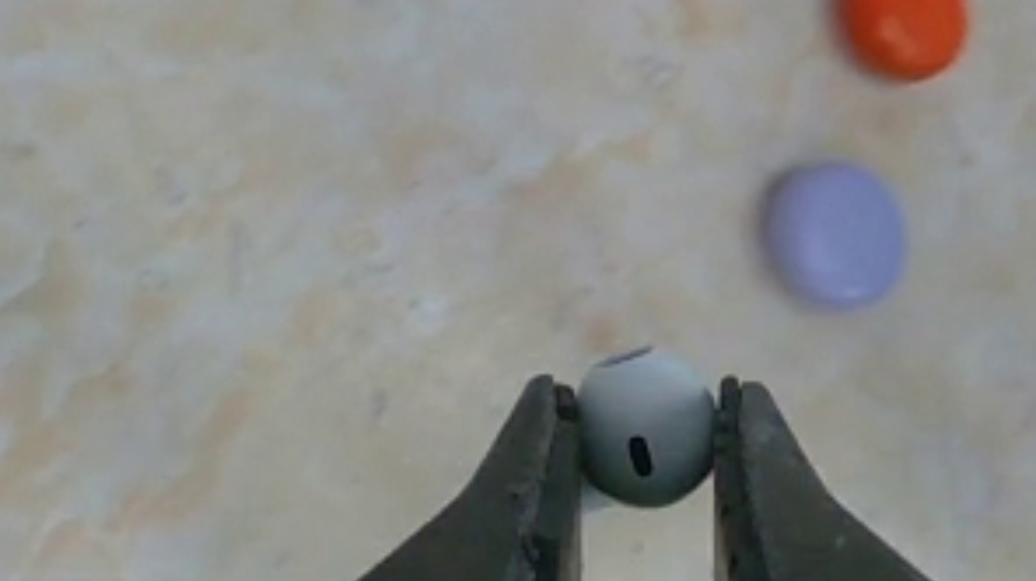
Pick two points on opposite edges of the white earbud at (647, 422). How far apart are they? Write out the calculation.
Actual size ~ 1.6 cm
Opposite edges: (647, 351), (647, 505)
Size in pixels = 505 - 351 = 154 px
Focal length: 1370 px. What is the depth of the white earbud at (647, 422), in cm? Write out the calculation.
Depth = focal length * actual size / size in pixels = 1370 * 1.6 / 154 = 14.2 cm
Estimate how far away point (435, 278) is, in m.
0.392
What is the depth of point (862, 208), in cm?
44.2
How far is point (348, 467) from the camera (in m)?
0.372
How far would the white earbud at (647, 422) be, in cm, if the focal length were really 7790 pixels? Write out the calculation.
Depth = focal length * actual size / size in pixels = 7790 * 1.6 / 154 = 80.9 cm
